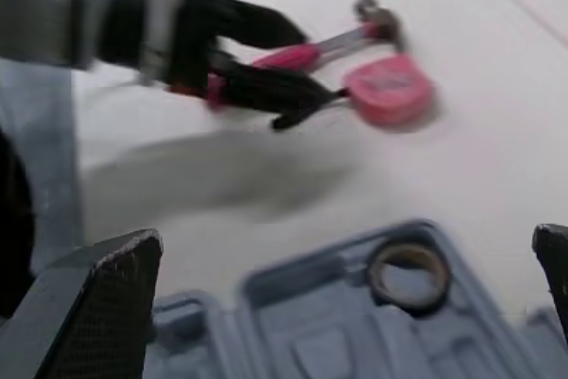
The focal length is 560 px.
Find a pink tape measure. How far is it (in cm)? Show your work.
Location: (389, 90)
Endpoints: (355, 107), (425, 76)
Apparent span = √((425 - 355)² + (107 - 76)²) = 77 px
True span ≈ 5.7 cm
Distance = focal length × true span / apparent span = 560 × 5.7 / 77 = 41.5 cm
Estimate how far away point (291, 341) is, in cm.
28.0
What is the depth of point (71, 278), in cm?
7.3
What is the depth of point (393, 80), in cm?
40.4
